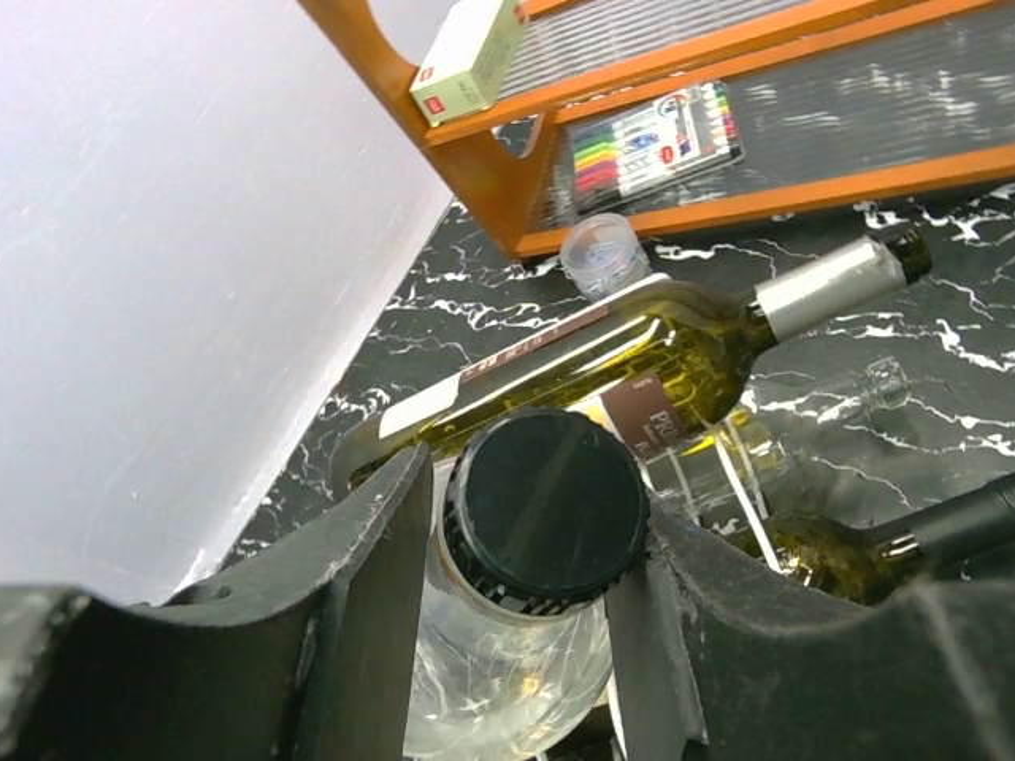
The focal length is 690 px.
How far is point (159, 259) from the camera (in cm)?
57.4
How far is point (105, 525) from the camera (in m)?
0.584
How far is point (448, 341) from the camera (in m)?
0.636
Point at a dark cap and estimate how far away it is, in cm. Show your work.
Pixel: (547, 498)
Endpoints: (545, 409), (545, 614)
Apparent size = 614 - 409 = 205 px
Real size: about 2.9 cm
Distance = focal length * real size / apparent size = 690 * 2.9 / 205 = 9.8 cm
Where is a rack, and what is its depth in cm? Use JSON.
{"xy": [898, 95], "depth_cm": 51.2}
